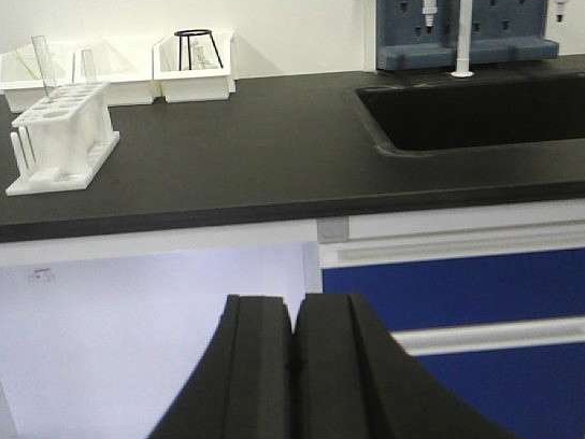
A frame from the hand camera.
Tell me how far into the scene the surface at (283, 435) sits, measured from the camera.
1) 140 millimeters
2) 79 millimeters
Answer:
2)
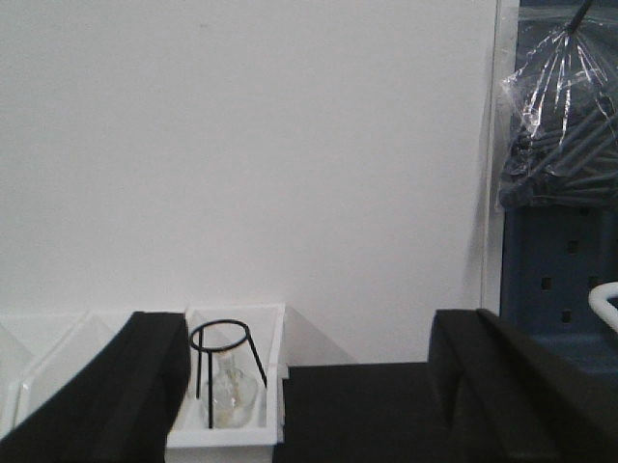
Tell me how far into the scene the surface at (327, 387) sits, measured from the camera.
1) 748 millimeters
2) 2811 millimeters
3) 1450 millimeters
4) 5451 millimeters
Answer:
1)
